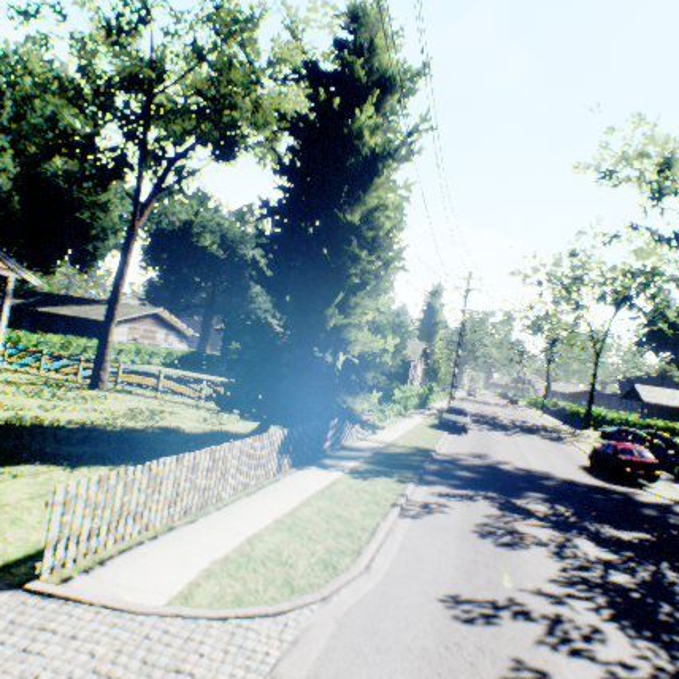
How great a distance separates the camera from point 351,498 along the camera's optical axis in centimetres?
1245

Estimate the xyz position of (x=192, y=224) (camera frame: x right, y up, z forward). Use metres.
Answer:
(-18.07, 14.24, 65.07)

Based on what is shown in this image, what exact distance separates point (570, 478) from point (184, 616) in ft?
62.8

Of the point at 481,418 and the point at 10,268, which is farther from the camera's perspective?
the point at 481,418

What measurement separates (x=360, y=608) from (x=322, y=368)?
358 inches

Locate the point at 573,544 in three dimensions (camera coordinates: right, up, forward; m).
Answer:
(5.56, -4.87, 11.55)

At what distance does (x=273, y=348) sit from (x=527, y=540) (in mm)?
9920

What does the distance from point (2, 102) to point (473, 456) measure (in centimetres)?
4693

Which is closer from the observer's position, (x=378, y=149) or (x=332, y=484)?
(x=332, y=484)

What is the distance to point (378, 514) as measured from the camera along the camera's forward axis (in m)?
11.4

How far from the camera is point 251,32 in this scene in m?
21.4

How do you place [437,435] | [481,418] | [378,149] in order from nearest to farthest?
[378,149]
[437,435]
[481,418]

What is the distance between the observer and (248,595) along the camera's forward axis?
6867 mm

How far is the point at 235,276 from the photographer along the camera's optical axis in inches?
2686

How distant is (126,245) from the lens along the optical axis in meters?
26.8

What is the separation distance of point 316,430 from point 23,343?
28675 millimetres

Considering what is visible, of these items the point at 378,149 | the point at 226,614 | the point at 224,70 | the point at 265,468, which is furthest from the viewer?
the point at 224,70

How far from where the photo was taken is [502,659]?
6.24 metres

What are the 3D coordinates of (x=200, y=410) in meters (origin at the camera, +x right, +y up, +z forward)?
(-6.59, -3.44, 24.80)

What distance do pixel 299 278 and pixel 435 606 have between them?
11.8 meters

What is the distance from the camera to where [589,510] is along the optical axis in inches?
609

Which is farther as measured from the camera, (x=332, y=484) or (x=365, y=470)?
(x=365, y=470)

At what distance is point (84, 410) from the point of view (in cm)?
2000
